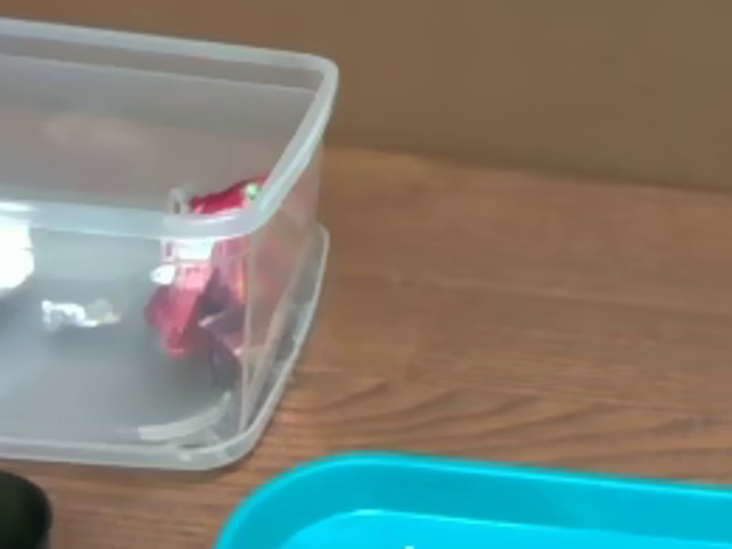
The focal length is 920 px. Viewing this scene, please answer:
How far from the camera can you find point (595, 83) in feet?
1.88

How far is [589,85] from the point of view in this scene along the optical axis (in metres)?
0.58

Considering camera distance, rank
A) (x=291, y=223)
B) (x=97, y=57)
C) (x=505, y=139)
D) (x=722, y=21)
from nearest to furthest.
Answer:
1. (x=291, y=223)
2. (x=97, y=57)
3. (x=722, y=21)
4. (x=505, y=139)

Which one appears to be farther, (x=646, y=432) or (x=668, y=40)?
(x=668, y=40)

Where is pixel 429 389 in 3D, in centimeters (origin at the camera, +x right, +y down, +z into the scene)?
(2.8, 5.0, 39.9)

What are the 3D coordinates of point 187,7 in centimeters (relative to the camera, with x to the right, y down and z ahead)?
(-10.6, -16.6, 60.7)

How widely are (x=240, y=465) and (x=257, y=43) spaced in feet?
1.09

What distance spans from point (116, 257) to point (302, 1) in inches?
13.03

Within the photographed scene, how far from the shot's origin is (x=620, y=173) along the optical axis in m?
0.60

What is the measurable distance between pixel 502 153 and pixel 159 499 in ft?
1.16

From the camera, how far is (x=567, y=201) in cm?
56.7

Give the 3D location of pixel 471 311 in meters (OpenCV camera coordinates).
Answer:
(0.053, 0.018, 0.455)

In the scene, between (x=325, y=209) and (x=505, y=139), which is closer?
(x=325, y=209)

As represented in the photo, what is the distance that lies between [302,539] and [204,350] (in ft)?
0.24

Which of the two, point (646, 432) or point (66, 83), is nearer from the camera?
point (646, 432)

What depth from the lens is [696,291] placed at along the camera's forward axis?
478 millimetres

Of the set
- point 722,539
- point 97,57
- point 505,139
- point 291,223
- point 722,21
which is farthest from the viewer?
point 505,139

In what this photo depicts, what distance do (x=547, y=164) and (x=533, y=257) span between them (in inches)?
4.98

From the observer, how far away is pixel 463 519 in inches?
12.80

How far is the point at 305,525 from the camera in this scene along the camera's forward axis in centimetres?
32.2

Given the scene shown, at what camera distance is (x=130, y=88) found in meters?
0.46

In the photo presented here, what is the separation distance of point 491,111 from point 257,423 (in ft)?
1.03

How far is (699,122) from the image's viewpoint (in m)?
0.57
